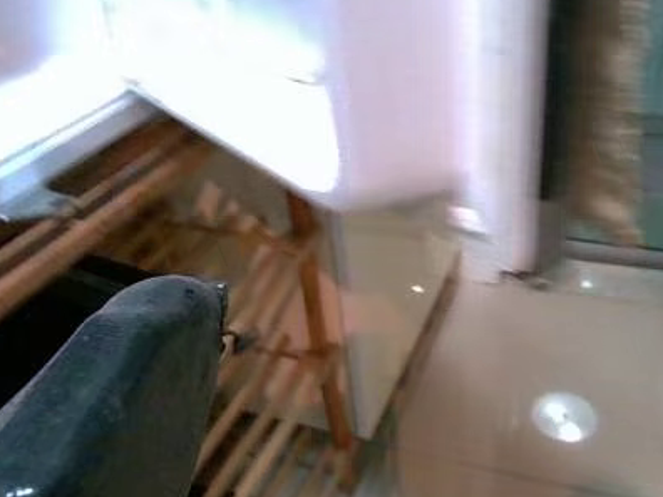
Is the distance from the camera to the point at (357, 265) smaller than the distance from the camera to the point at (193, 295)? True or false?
false
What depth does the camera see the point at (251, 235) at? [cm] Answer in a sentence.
It's about 79.8 cm away.
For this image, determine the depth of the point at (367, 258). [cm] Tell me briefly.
Maybe 86.7 cm.
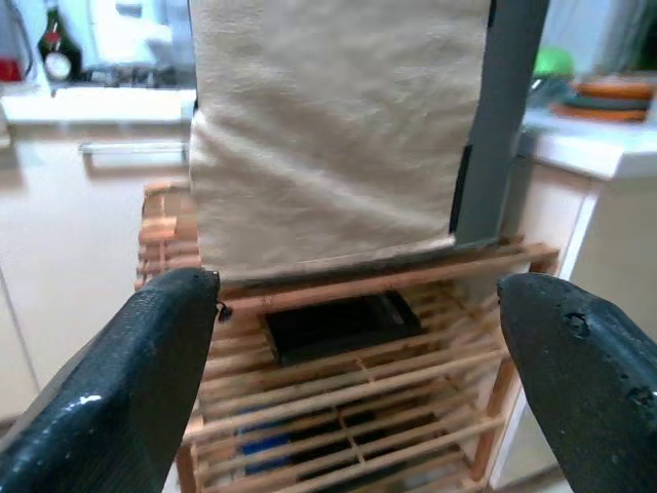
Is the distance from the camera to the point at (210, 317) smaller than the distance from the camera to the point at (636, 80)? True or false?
true
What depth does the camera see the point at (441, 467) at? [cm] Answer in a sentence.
It's about 86.2 cm away.
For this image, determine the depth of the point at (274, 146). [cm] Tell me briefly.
Maybe 41.1 cm.
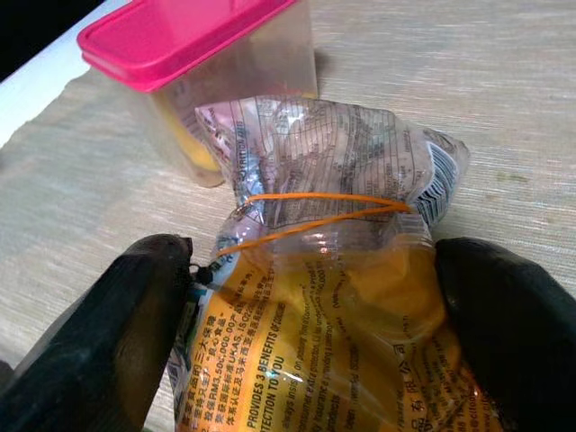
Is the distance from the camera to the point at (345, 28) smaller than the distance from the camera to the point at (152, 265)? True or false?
false
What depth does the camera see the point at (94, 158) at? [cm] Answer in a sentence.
It's about 28.4 cm away.
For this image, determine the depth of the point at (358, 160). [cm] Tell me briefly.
Maybe 10.7 cm.
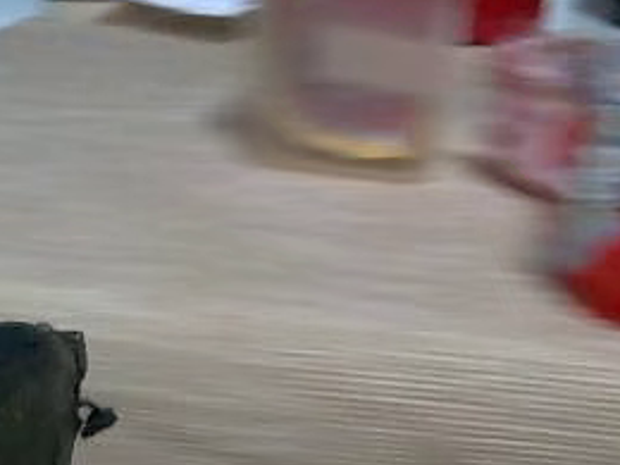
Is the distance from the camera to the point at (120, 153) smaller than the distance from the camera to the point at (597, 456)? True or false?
false
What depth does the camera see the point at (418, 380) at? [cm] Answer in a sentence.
It's about 17.4 cm away.
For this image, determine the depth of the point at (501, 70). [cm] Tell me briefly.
Maybe 26.5 cm.
